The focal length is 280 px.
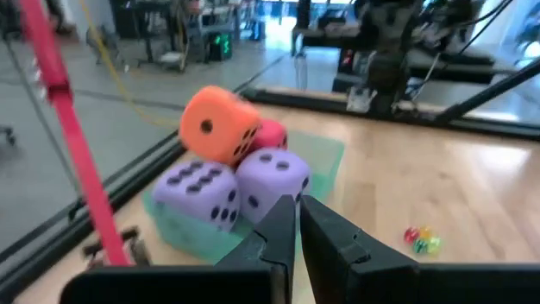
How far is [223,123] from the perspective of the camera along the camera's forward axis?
0.336 metres

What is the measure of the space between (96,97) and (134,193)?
3.462 meters

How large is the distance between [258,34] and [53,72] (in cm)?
578.1

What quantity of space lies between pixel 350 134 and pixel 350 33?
0.807 feet

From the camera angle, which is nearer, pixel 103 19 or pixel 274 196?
pixel 274 196

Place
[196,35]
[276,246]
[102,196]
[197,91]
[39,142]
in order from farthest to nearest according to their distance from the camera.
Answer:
1. [196,35]
2. [197,91]
3. [39,142]
4. [102,196]
5. [276,246]

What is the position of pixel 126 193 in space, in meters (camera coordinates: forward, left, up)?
(0.403, 0.208, -0.061)

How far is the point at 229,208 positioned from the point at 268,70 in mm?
4158

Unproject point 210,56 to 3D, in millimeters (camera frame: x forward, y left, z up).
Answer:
(4646, 993, 1578)

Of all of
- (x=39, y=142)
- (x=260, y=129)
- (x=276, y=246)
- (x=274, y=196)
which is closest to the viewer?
(x=276, y=246)

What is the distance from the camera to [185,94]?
3406 millimetres

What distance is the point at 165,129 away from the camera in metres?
2.585

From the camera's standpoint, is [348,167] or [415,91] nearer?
[348,167]

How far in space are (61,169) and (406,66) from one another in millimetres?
2274

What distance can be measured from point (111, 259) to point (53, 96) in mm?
113

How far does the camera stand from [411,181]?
1.531ft

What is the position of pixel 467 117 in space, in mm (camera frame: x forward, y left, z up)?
(682, -488, 86)

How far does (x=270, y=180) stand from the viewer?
323 mm

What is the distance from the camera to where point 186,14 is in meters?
4.085

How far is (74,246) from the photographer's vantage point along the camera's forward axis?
327mm

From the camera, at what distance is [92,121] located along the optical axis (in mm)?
2683

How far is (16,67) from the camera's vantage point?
3.852 metres
